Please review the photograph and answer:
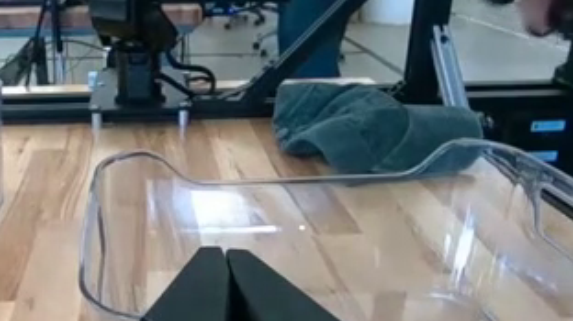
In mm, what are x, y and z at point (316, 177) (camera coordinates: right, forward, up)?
(27, 607, -17)

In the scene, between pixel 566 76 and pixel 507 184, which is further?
pixel 566 76

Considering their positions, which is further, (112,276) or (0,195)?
(0,195)

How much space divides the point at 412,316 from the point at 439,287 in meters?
0.045

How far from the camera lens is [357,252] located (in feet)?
1.563

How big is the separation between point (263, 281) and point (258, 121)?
0.667m

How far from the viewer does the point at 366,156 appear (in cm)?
63.9

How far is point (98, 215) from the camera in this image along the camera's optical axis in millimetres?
487

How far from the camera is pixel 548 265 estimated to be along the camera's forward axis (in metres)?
0.486

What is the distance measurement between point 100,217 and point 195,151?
176mm

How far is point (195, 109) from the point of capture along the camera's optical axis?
0.750 m

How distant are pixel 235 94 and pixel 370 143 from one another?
0.209 metres

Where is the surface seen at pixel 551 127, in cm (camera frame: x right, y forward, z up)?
(33.5, 83.8, 4.2)

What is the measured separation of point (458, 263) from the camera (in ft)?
1.563

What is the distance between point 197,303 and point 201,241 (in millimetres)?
399

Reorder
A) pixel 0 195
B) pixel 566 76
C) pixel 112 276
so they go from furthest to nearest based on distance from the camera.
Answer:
pixel 566 76, pixel 0 195, pixel 112 276

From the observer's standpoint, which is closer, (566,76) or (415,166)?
(415,166)

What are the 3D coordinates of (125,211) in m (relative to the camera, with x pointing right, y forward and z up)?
(-0.140, 0.502, -0.045)

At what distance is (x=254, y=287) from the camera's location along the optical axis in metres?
0.087

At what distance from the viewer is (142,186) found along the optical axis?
0.556 m

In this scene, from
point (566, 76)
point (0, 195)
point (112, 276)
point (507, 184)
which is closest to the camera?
point (112, 276)

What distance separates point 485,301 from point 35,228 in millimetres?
346

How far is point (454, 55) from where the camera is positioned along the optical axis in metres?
0.781
